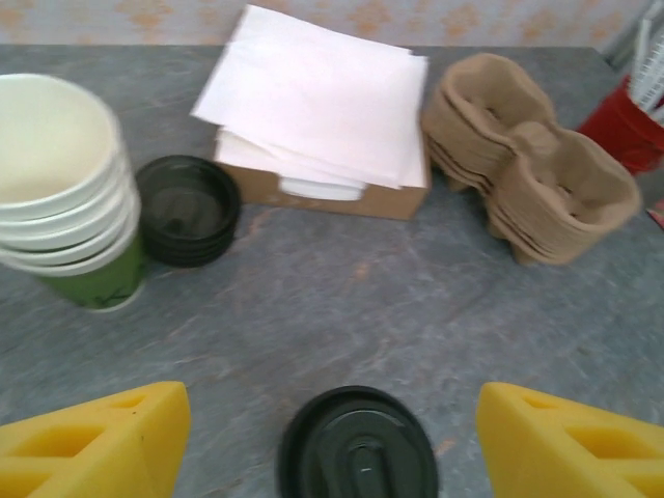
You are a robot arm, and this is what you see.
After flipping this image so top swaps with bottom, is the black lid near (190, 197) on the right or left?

left

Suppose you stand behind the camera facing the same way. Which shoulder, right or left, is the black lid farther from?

right

